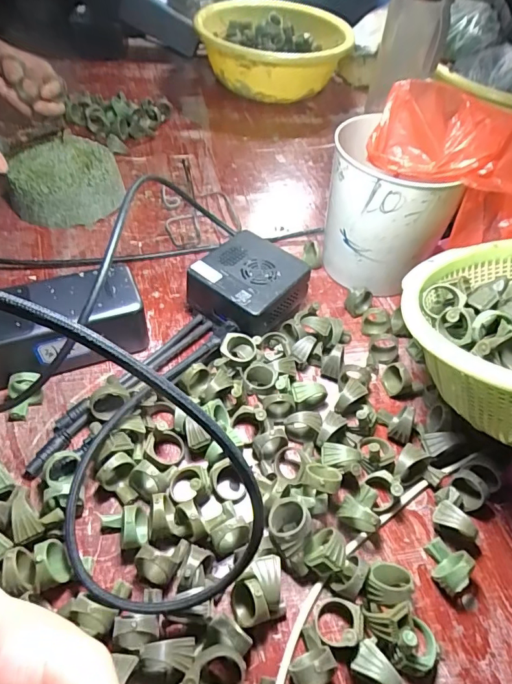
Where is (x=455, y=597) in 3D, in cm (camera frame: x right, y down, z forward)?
(11.6, 14.9, 26.6)

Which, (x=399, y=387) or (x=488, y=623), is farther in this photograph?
(x=399, y=387)

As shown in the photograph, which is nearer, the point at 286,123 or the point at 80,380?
the point at 80,380

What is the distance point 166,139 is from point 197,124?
0.203 feet

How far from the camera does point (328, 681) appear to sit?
0.234m

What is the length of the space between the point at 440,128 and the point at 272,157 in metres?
0.239

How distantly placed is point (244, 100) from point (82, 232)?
1.181 feet

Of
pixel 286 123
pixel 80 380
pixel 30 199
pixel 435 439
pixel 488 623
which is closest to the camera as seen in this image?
pixel 488 623

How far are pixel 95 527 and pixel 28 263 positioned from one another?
24.3 cm

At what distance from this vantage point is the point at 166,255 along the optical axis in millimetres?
436

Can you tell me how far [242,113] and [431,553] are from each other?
0.594 meters

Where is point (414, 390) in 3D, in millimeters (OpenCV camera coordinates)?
(122, 37, 352)

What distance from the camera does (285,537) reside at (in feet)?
0.819

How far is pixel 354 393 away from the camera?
328 mm

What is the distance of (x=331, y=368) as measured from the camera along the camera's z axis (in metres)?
0.351

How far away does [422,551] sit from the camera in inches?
11.10

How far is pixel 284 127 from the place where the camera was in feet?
2.121

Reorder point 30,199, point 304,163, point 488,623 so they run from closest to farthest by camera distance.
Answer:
point 488,623 → point 30,199 → point 304,163

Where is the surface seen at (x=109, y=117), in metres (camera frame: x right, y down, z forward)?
(-0.176, -0.270, 0.549)

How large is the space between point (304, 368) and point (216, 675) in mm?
208

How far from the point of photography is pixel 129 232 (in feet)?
1.496

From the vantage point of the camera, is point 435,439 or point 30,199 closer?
point 435,439

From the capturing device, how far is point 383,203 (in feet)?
1.152
